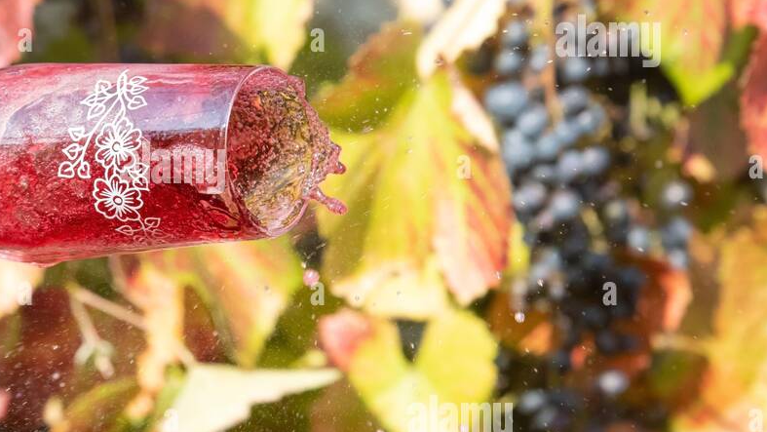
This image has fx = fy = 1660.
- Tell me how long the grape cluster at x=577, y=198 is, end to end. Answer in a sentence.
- Based on the photo, the length of the grape cluster at x=577, y=198 is estimated at 0.151 meters.
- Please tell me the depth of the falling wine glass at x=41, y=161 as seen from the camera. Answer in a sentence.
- Looking through the camera, the falling wine glass at x=41, y=161 is about 0.494 meters away.
